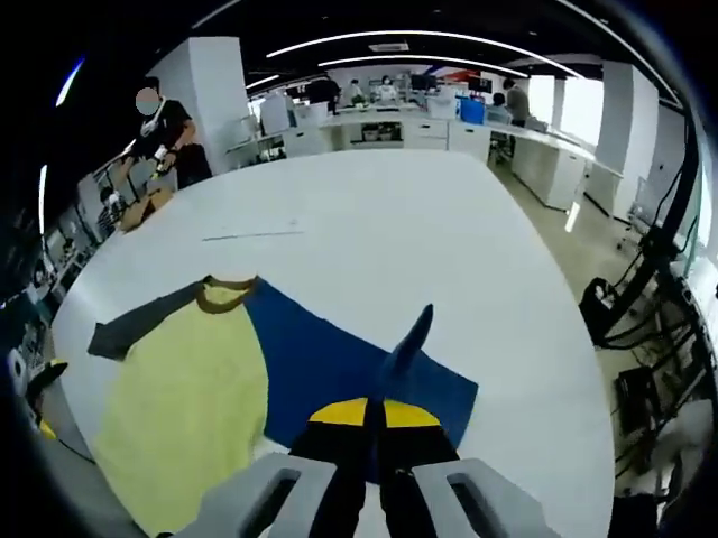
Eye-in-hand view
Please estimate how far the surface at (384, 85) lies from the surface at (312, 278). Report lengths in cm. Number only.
548.4
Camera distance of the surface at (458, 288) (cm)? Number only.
29.2
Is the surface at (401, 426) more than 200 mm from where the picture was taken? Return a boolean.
false
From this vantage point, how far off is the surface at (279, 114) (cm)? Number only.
174.4
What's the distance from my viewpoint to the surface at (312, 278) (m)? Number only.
0.327
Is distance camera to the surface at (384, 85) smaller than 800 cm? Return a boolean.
true
